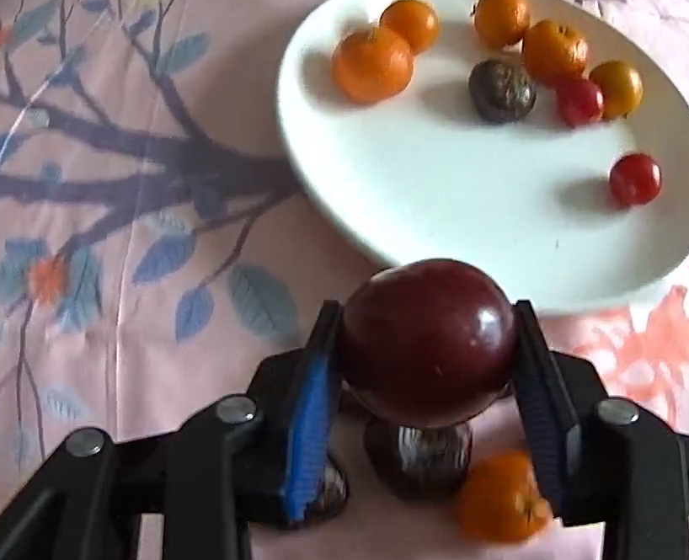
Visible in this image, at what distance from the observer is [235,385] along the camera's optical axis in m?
0.213

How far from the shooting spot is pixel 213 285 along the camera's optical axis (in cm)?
23.3

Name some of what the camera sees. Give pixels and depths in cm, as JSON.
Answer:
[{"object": "white plate", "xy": [425, 194], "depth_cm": 25.3}, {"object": "dark red plum", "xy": [429, 342], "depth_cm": 10.1}]

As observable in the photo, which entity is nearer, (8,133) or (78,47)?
(8,133)

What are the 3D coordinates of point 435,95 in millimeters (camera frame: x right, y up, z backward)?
(52, 107, -284)

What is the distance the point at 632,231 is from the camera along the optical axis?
24.7cm

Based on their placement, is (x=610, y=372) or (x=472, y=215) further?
(x=472, y=215)

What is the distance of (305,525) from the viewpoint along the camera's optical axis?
0.621 ft

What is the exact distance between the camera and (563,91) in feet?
0.887

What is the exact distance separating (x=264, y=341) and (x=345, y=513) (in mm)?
80

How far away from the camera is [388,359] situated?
0.336 feet

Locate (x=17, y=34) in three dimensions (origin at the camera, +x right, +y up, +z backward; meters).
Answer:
(-0.260, 0.167, -0.306)

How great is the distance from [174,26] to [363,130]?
0.160m

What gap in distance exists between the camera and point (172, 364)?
0.215m

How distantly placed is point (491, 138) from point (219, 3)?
0.694 ft

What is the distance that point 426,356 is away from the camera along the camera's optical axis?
0.330 ft

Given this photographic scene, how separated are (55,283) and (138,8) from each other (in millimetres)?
213

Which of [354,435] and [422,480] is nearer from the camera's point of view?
[422,480]
